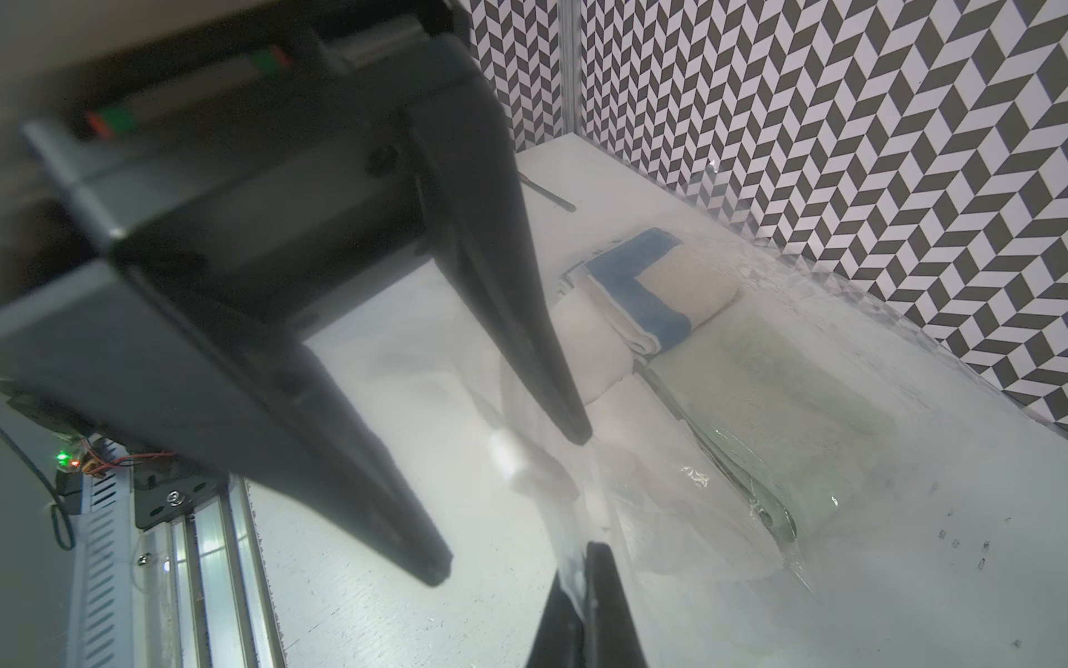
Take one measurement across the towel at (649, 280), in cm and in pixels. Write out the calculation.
Physical size: about 16.9 cm
Opposite edges: (613, 246), (697, 326)
Size in the image = sqrt((697 - 613)^2 + (326 - 246)^2) = 116 px
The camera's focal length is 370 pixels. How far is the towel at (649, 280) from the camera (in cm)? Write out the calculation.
Distance from the camera = focal length * physical size / size in the image = 370 * 16.9 / 116 = 53.9 cm
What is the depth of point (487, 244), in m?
0.084
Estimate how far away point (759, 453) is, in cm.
37.2
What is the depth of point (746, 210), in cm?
56.4
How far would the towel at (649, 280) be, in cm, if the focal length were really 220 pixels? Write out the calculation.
Distance from the camera = focal length * physical size / size in the image = 220 * 16.9 / 116 = 32.1 cm
